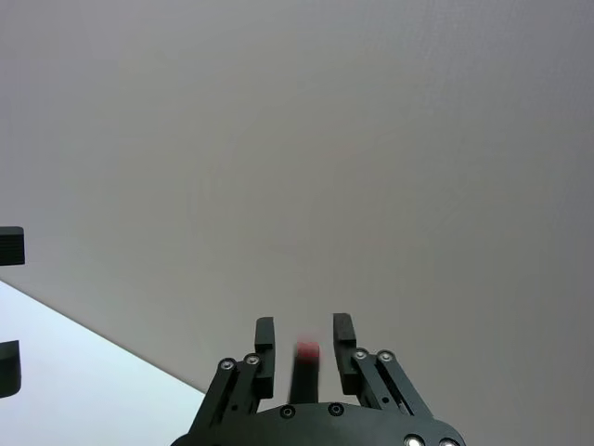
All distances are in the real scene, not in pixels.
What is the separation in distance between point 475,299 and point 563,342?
59mm

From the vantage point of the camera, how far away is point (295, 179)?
31.0 centimetres

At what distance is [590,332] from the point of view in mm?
237

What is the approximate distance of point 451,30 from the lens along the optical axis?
252mm

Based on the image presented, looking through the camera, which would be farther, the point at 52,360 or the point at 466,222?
the point at 52,360

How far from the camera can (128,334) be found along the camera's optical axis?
40.8cm

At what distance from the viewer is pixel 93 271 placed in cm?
42.2

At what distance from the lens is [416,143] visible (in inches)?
10.57

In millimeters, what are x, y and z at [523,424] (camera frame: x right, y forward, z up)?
(164, 259, -143)

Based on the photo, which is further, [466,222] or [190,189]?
[190,189]

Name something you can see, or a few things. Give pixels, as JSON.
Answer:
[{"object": "pen", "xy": [306, 357]}]

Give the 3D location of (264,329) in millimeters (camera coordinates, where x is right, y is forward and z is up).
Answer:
(-13, 154, -45)

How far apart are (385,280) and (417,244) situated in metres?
0.037

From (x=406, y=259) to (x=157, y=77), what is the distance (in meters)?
0.290

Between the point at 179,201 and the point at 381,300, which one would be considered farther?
the point at 179,201

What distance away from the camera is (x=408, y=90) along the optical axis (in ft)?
0.876

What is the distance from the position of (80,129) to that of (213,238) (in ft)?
0.686

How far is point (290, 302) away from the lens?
32.4 centimetres
